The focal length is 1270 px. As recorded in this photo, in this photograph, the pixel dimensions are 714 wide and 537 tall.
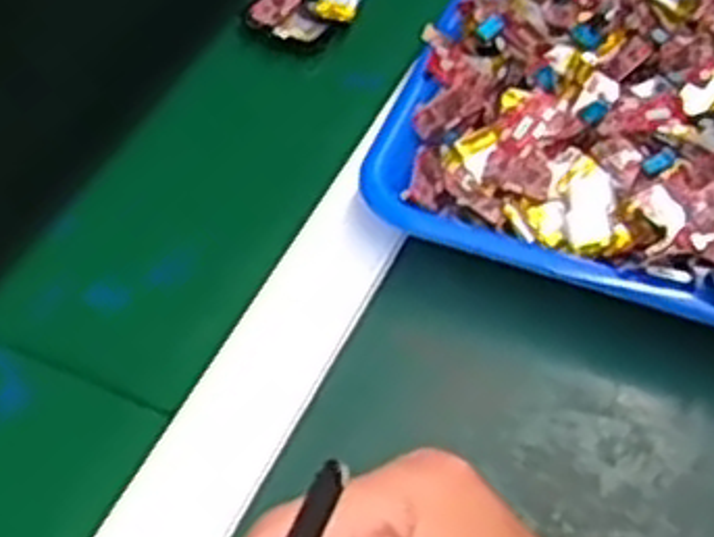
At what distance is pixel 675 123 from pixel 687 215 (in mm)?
58

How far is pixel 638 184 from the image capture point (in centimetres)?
51.9

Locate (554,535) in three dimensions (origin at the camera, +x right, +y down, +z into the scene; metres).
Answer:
(0.071, 0.096, 0.457)

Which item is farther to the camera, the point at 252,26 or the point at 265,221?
the point at 252,26

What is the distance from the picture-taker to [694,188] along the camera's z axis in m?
0.51

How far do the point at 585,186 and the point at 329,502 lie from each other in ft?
0.70

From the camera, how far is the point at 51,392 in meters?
0.49

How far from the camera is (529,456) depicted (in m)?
0.48

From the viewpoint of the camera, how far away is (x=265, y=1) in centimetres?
62.3

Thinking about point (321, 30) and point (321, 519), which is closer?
point (321, 519)

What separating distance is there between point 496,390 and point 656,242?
0.09 metres

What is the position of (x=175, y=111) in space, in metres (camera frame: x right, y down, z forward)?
(-0.084, -0.073, 0.595)

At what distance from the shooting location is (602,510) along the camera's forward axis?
46.2 centimetres

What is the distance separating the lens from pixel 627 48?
1.901 ft

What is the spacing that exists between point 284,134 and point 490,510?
0.899ft

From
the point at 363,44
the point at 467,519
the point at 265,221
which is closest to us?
the point at 467,519

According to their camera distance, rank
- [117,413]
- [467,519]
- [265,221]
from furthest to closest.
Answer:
1. [265,221]
2. [117,413]
3. [467,519]

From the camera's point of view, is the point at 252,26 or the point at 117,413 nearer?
the point at 117,413

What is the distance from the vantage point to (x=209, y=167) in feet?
1.89

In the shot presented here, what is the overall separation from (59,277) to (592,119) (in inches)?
9.09

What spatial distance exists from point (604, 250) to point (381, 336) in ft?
0.32

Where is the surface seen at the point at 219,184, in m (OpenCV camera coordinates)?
(-0.061, -0.038, 0.569)

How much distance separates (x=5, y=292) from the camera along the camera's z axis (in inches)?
20.81
